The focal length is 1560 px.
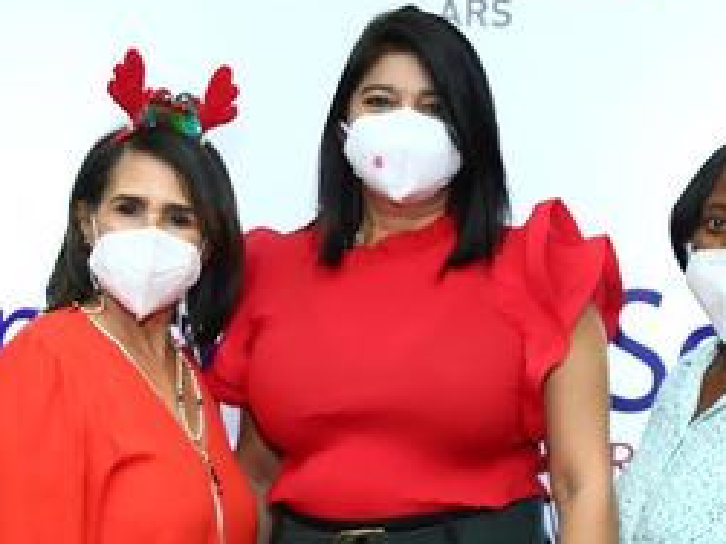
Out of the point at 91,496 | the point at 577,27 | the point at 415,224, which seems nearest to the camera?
the point at 91,496

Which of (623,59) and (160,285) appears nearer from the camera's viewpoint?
(160,285)

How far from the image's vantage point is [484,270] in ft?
6.75

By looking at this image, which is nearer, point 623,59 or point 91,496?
point 91,496

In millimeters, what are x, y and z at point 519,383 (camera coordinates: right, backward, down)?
(200, -1989, 142)

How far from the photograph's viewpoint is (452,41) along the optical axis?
2.09 meters

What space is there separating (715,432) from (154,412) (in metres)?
0.68

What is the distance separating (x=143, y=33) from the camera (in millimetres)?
3036

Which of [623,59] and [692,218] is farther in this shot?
[623,59]

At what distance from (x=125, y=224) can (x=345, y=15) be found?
1115 mm

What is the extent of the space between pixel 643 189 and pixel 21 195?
1199mm

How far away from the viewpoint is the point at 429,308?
6.63 ft

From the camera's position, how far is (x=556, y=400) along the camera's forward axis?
199cm

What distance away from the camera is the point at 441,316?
2008 millimetres

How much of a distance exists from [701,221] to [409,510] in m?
0.51

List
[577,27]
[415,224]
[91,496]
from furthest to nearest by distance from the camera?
[577,27] → [415,224] → [91,496]

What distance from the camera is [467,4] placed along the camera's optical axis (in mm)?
2988

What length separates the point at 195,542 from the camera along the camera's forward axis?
185 cm

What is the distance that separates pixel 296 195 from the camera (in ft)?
9.96

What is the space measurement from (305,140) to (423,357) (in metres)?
1.13

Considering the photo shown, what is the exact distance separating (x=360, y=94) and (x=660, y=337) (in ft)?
3.72

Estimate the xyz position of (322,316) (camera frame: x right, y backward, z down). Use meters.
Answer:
(-0.05, -2.06, 0.06)

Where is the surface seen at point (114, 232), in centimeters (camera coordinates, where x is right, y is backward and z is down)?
(-31, -199, -5)
